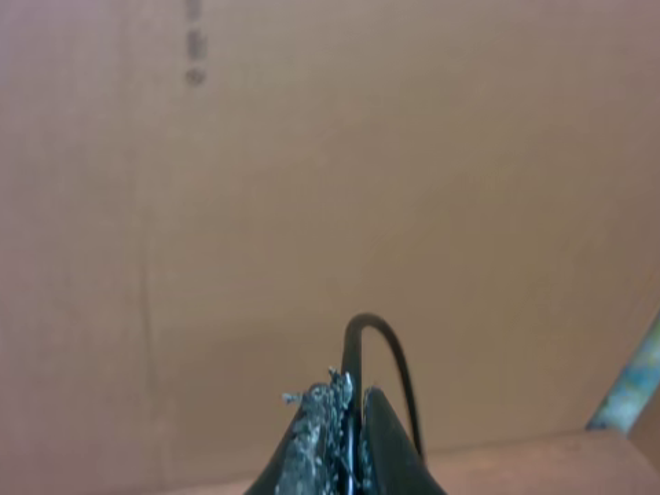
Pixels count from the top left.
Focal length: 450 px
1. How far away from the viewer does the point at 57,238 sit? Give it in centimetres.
Roughly 41.0 cm from the viewpoint.
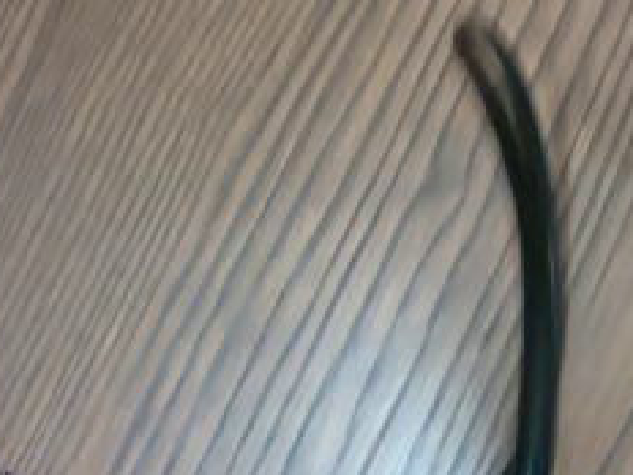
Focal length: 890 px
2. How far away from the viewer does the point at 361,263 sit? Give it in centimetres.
Roughly 27.0 cm from the viewpoint.
